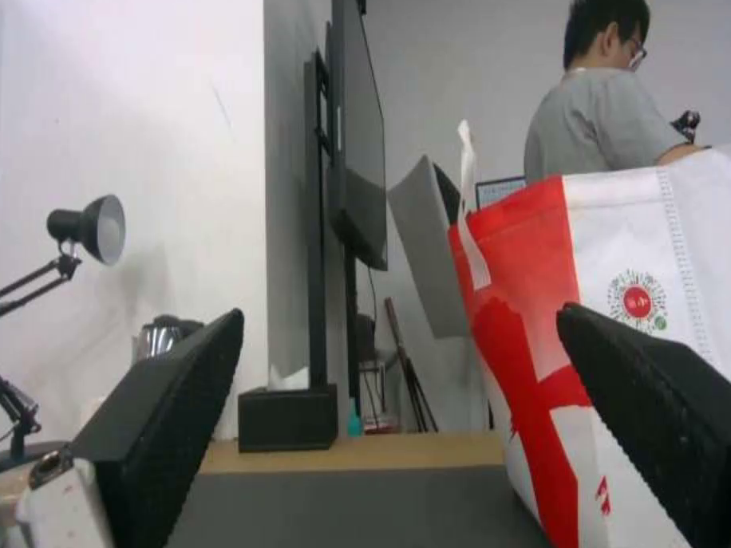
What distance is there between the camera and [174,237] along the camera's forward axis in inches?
40.99

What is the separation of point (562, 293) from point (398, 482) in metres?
0.382

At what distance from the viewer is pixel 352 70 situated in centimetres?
107.1

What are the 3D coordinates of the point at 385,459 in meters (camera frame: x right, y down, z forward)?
(0.039, 0.270, 0.749)

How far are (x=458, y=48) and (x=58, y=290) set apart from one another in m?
3.257

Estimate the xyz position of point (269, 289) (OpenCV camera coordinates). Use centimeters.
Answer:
(-24.8, 3.0, 100.7)

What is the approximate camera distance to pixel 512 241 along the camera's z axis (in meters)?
0.383

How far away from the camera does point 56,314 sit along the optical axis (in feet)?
3.529

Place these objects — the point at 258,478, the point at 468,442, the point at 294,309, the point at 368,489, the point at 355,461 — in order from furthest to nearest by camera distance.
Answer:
the point at 294,309 > the point at 468,442 > the point at 355,461 > the point at 258,478 > the point at 368,489

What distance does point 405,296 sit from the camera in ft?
11.774

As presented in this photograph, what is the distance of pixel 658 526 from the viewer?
0.295 metres

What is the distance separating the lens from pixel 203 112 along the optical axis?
1.060 meters

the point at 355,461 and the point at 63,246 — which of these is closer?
the point at 355,461

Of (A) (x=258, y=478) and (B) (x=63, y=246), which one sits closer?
(A) (x=258, y=478)

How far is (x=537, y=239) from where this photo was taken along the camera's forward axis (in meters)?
0.367

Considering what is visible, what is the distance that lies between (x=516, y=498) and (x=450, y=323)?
1577 millimetres

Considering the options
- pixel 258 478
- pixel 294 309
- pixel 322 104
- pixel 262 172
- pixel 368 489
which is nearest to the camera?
pixel 368 489

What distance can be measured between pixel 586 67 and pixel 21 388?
177.6cm

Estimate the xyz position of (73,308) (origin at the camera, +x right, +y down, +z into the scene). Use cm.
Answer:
(-80.7, 7.1, 106.9)

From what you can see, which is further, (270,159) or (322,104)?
(322,104)

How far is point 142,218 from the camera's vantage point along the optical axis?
1062 millimetres

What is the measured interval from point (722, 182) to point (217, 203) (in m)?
0.992

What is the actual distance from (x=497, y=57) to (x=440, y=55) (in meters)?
0.486
